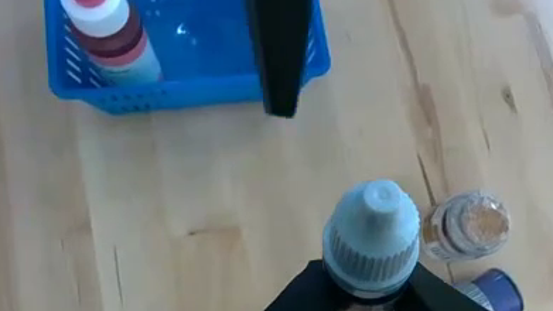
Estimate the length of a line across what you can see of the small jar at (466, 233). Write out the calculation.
True size ≈ 3.9 cm
Edge pixels: (461, 194), (470, 259)
Size in pixels = √((470 − 461)² + (259 − 194)²) = 66 px
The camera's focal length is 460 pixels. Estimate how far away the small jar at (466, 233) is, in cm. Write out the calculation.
Distance = focal length × true size / size in pixels = 460 × 3.9 / 66 = 27.2 cm
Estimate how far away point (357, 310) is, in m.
0.10
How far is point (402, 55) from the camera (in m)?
0.34
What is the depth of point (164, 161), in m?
0.30
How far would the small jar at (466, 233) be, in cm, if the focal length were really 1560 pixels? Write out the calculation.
Distance = focal length × true size / size in pixels = 1560 × 3.9 / 66 = 92.2 cm
